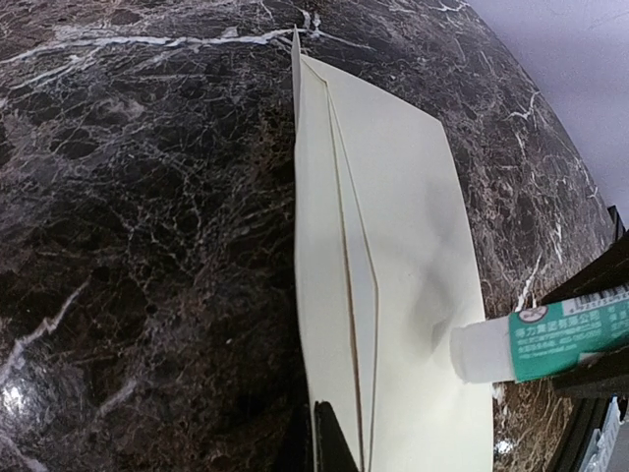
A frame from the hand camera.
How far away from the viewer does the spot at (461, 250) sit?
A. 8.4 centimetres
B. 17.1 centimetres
B
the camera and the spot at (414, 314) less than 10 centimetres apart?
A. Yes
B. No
B
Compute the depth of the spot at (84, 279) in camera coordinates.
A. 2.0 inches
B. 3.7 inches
B
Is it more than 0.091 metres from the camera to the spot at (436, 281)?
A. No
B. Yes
B
